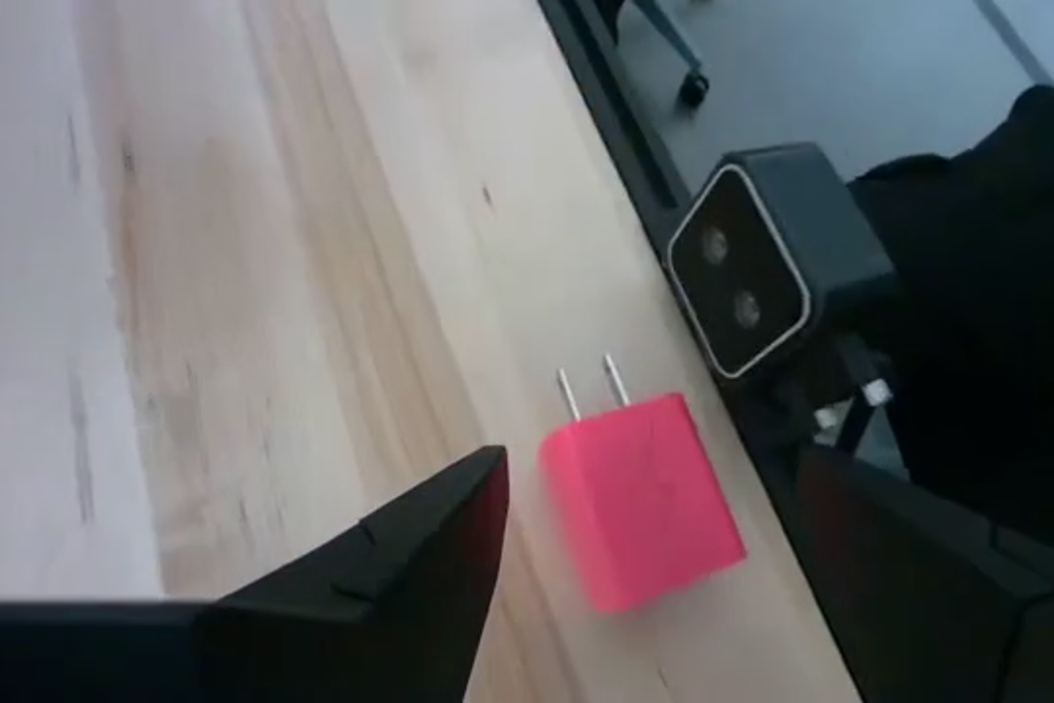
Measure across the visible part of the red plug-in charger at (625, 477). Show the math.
True size ≈ 3.3 cm
Edge pixels: (557, 505), (702, 447)
Size in the image = √((702 − 557)² + (505 − 447)²) = 156 px
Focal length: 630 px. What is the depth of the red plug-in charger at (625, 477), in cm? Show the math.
Distance from the camera = focal length × true size / size in the image = 630 × 3.3 / 156 = 13.3 cm
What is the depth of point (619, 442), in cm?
13.0
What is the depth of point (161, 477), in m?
0.138
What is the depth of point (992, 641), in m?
0.062
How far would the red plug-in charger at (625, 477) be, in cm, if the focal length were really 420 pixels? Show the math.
Distance from the camera = focal length × true size / size in the image = 420 × 3.3 / 156 = 8.9 cm
